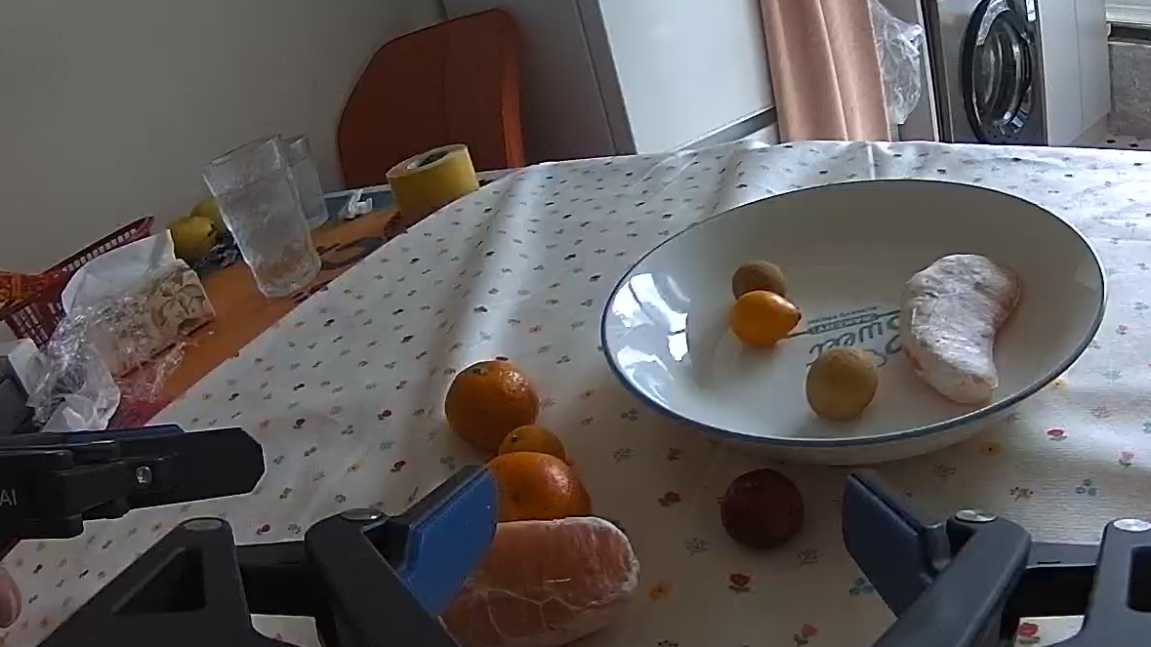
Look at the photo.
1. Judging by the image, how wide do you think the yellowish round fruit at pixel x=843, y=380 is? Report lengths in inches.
1.0 in
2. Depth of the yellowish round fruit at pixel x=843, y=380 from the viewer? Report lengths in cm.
25.2 cm
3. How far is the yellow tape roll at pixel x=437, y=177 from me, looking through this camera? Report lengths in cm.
61.4 cm
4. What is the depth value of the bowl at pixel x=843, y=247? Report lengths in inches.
14.1 in
